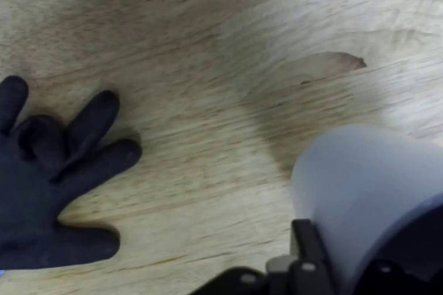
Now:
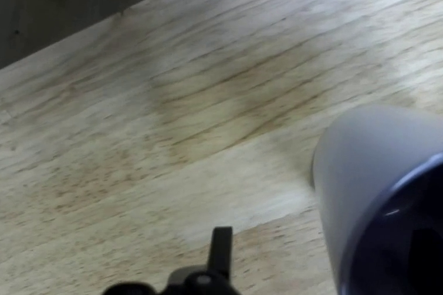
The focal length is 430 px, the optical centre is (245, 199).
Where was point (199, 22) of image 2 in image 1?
out of view
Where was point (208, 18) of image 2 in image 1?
out of view
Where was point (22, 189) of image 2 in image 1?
out of view
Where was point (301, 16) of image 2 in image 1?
out of view
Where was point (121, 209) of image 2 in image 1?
out of view
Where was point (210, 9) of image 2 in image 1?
out of view
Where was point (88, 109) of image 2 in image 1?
out of view
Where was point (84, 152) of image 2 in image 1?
out of view
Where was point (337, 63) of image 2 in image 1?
out of view
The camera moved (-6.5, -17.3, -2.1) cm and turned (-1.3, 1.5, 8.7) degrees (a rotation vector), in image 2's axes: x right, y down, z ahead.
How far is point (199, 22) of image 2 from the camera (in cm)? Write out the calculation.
In image 1: out of view, so can't triangulate
Estimated depth ~ 22.2 cm
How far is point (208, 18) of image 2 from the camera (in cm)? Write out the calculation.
In image 1: out of view, so can't triangulate
Estimated depth ~ 22.2 cm
